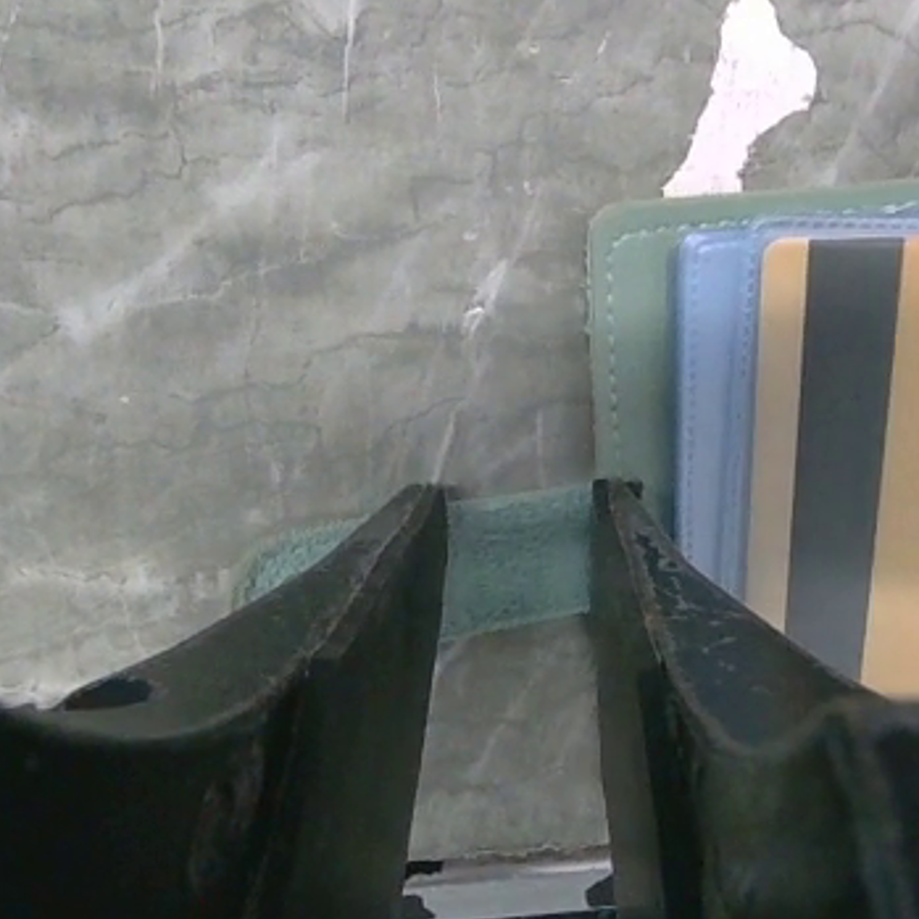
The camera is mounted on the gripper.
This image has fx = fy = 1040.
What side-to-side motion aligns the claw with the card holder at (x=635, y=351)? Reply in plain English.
It comes to 1.0 cm to the right.
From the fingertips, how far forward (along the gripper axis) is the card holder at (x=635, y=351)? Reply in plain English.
1.9 cm forward.
